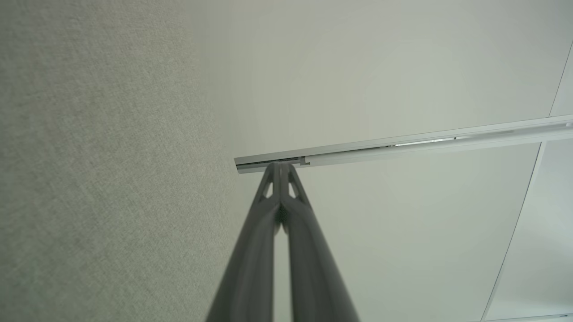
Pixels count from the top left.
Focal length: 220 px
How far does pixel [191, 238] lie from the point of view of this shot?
Around 0.243 meters.
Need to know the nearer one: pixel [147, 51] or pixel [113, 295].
That would be pixel [113, 295].
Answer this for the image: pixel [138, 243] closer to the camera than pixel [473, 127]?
Yes.
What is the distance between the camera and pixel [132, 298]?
About 0.162 meters from the camera.
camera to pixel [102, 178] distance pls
It's 0.154 meters away.
